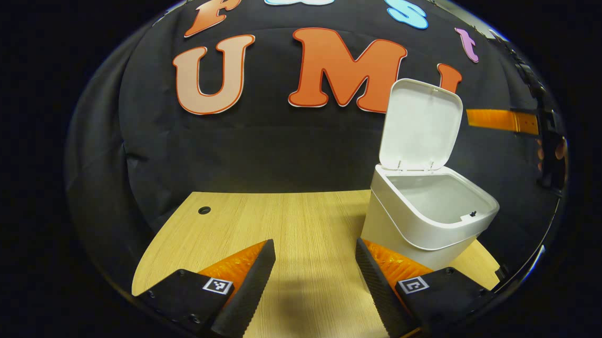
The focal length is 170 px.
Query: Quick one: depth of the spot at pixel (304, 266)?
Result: 35.0 centimetres from the camera.
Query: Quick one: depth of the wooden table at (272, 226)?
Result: 48.3 centimetres from the camera.
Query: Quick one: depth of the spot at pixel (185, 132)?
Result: 49.3 centimetres from the camera.
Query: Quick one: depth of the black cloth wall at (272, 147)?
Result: 54.4 centimetres from the camera.
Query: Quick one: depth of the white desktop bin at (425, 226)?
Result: 13.5 centimetres from the camera.
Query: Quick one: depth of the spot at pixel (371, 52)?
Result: 37.1 centimetres from the camera.
